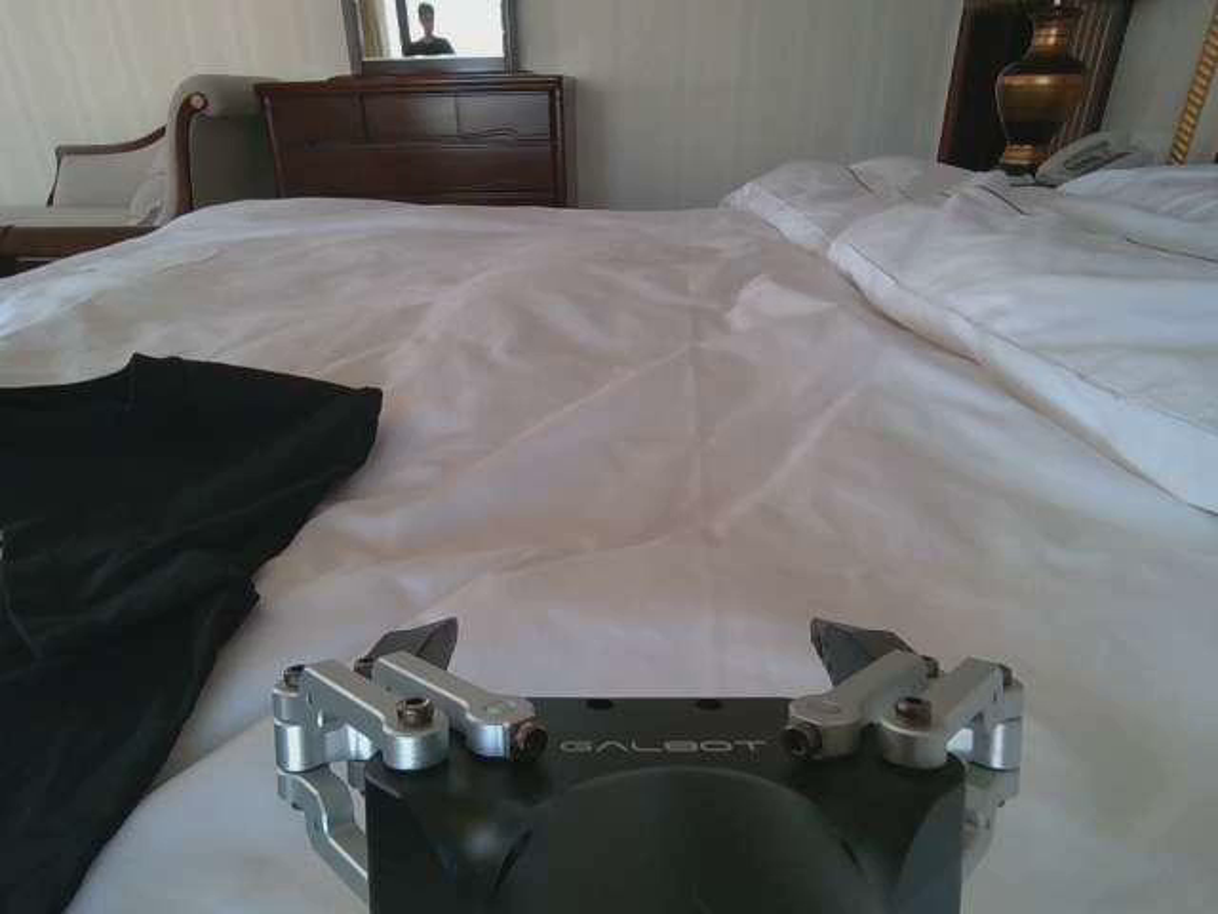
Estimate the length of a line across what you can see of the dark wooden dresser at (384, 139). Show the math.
Physical size ≈ 115.5 cm
Edge pixels: (271, 139), (571, 139)
Size in the image = 571 - 271 = 300 px
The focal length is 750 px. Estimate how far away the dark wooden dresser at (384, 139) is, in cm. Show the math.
Depth = focal length * physical size / size in the image = 750 * 115.5 / 300 = 288.8 cm
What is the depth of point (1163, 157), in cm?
167.6
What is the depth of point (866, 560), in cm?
35.8
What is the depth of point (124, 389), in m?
0.479
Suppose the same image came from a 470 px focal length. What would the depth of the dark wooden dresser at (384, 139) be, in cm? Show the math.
Depth = focal length * physical size / size in the image = 470 * 115.5 / 300 = 180.9 cm
